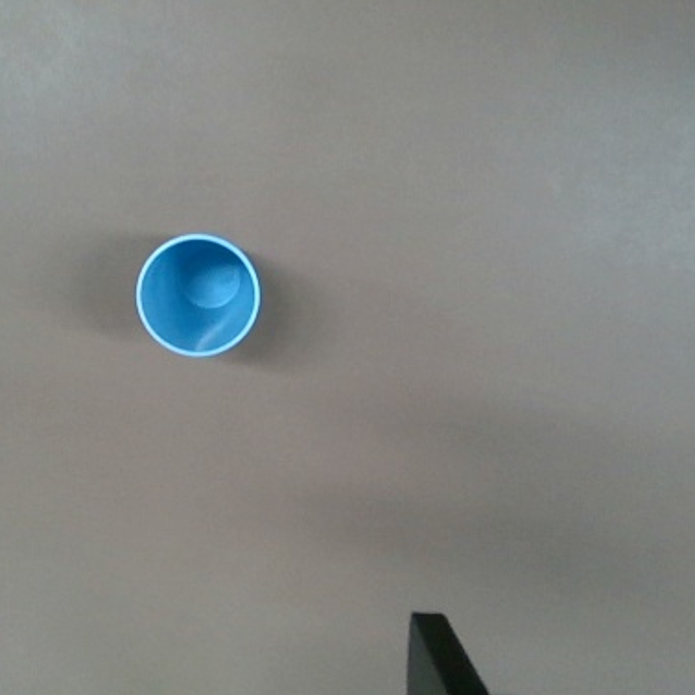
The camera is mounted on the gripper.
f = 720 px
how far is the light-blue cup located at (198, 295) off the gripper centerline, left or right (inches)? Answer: left by 1.1
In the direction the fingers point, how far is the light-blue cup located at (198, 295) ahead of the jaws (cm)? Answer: 40.7
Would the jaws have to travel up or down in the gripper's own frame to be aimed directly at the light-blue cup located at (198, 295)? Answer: up
